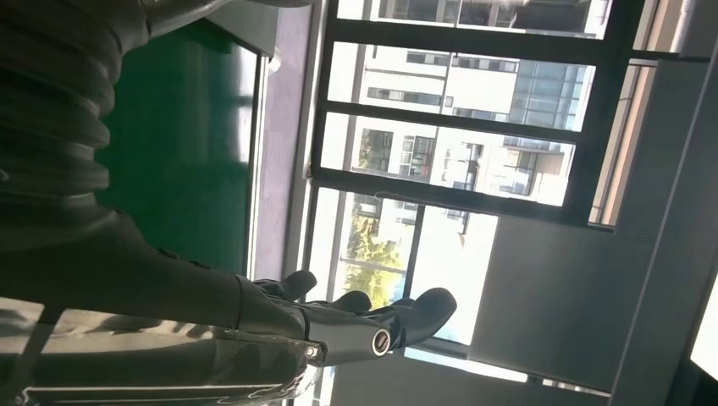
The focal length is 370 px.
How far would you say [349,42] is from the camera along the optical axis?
7.320 ft

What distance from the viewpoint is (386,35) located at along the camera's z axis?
2.162 m

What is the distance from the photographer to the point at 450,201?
7.210 feet
